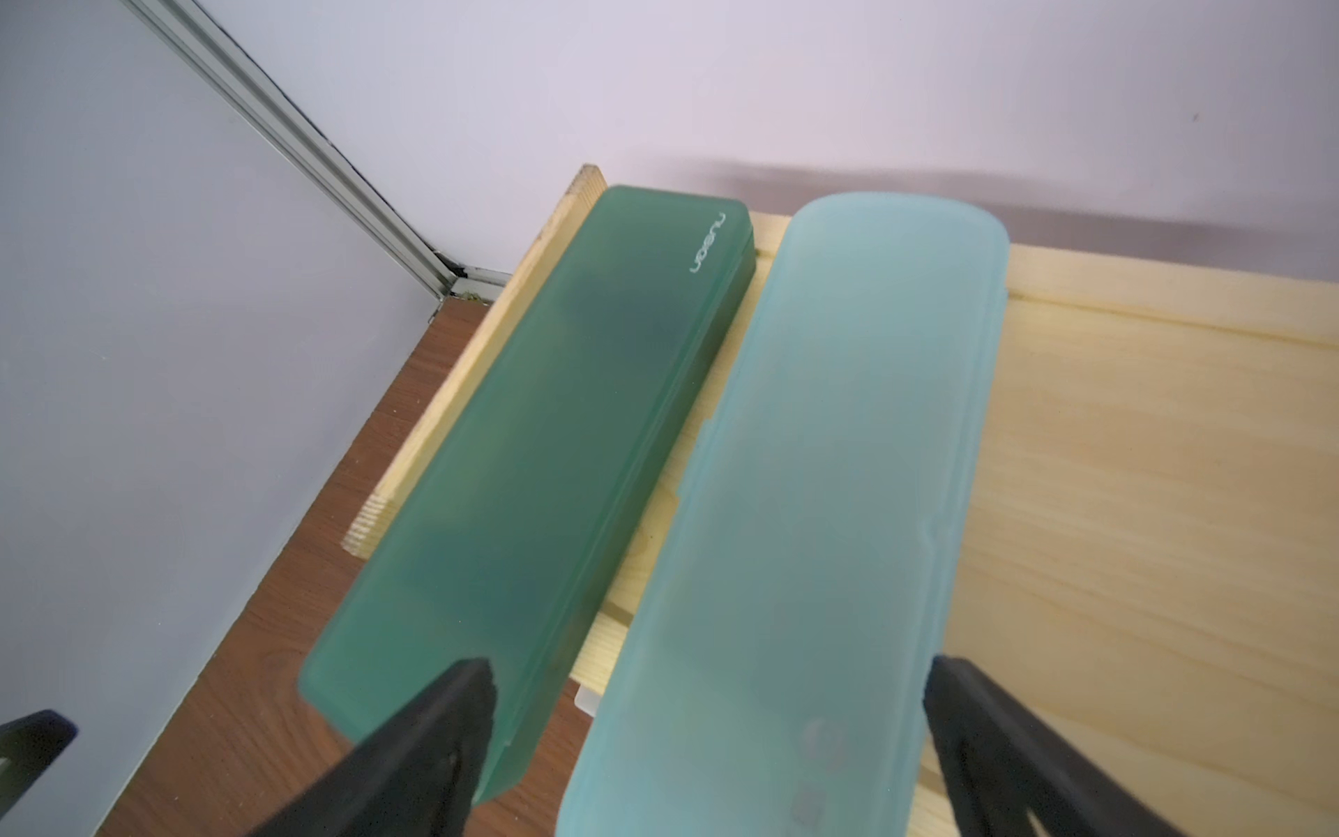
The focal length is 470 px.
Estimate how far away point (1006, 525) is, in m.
0.140
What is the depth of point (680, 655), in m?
0.125
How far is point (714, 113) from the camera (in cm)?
26.4
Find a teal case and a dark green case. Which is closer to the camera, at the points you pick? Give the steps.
Teal case: pixel (760, 727), depth: about 11.3 cm
Dark green case: pixel (490, 570), depth: about 14.1 cm
Comparison: 11.3 < 14.1
Closer: teal case
